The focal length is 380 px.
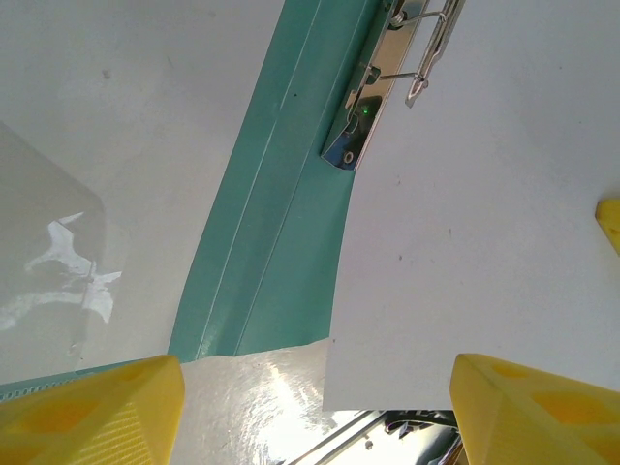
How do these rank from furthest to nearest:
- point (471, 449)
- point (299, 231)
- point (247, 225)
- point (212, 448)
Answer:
1. point (212, 448)
2. point (299, 231)
3. point (247, 225)
4. point (471, 449)

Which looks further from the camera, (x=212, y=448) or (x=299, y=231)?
(x=212, y=448)

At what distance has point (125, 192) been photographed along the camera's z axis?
4.75 inches

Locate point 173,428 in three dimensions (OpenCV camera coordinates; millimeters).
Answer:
(-32, 46, 89)

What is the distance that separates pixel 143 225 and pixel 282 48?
79mm

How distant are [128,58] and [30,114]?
29mm

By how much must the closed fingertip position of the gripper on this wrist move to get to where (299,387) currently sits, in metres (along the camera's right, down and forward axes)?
(-0.009, 0.071, 0.166)

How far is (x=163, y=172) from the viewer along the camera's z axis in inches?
4.98

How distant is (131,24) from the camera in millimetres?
102

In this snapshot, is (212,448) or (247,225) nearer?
(247,225)

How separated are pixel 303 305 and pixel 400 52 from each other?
0.451ft

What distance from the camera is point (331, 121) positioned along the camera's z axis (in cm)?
16.7

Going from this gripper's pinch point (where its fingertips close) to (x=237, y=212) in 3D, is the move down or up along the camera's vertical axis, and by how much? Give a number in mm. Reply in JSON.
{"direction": "up", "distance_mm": 43}

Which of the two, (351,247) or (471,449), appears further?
(351,247)

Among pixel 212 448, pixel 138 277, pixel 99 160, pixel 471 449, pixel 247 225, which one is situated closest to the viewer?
pixel 471 449

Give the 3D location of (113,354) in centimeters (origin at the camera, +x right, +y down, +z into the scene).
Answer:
(-7.5, 4.7, 14.5)

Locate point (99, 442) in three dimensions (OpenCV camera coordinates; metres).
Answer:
(-0.034, 0.034, 0.060)

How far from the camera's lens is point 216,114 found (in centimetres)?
13.0

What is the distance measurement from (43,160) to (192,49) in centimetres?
5.3

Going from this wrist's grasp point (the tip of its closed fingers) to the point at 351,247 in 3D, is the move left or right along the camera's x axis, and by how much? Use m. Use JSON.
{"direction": "right", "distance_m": 0.022}

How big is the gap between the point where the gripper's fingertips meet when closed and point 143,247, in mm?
78

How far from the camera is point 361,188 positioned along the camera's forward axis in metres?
0.203

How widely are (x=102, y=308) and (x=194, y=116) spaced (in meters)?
0.074

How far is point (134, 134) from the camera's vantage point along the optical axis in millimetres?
115

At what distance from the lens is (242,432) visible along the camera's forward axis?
0.236m

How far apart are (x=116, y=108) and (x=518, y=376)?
12.1 cm

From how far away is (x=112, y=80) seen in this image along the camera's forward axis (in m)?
0.104
